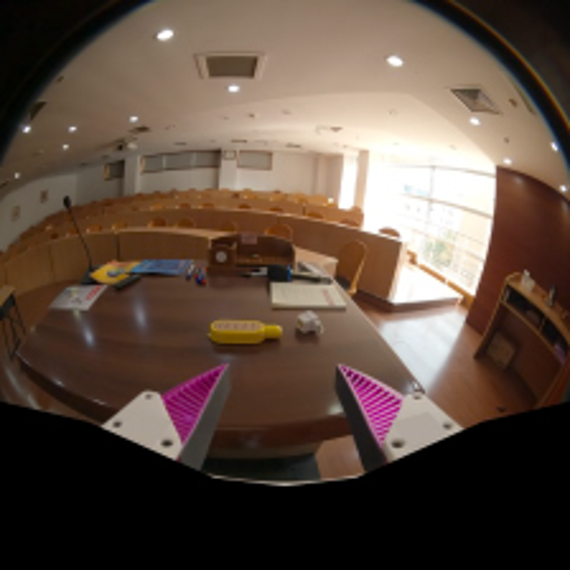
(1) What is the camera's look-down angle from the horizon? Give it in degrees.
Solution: Approx. 24 degrees
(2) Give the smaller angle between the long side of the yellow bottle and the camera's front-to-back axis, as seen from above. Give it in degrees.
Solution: Approx. 79 degrees
